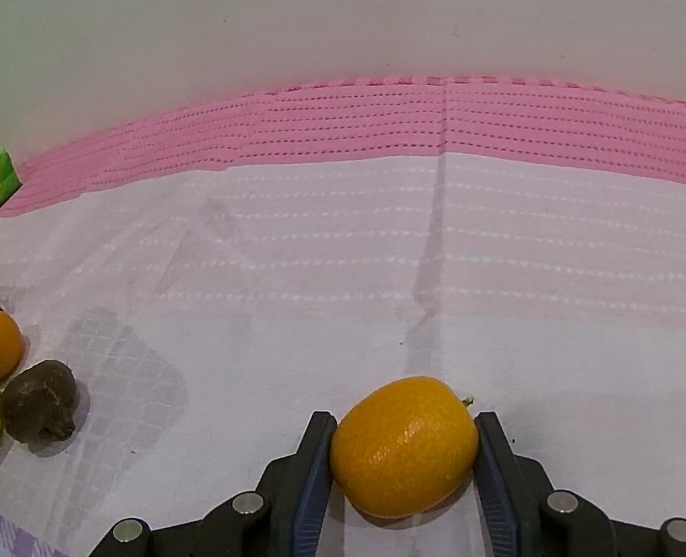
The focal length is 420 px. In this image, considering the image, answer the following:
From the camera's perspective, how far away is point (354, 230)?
0.20 meters

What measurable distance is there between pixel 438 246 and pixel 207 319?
0.355 ft

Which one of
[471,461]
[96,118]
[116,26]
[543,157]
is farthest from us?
[96,118]

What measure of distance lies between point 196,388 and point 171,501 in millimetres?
46

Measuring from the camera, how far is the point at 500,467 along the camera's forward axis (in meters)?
0.08

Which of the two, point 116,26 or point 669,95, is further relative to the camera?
point 116,26

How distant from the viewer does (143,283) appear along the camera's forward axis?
0.20 metres

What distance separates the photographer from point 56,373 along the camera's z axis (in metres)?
0.14

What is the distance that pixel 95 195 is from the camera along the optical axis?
0.982 ft

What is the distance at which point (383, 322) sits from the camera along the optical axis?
158 millimetres

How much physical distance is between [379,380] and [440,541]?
0.194 ft

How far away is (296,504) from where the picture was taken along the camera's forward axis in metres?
0.07

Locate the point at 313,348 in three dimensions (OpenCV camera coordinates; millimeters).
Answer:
(-11, 26, 155)

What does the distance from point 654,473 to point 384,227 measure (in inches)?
6.23

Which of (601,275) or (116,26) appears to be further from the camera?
(116,26)

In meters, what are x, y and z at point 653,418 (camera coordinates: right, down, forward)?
(0.106, 0.047, 0.107)

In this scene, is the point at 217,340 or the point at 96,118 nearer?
the point at 217,340

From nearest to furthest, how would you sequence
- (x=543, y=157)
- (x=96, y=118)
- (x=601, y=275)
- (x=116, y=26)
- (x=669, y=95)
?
(x=601, y=275) < (x=543, y=157) < (x=669, y=95) < (x=116, y=26) < (x=96, y=118)

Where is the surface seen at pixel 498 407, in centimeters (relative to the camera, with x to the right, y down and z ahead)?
(5.0, 4.2, 12.4)

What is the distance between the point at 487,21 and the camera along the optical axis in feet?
0.98

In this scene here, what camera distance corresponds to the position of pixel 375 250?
0.19 m

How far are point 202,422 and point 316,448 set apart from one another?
6.4cm

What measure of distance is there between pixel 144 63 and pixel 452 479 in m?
0.47
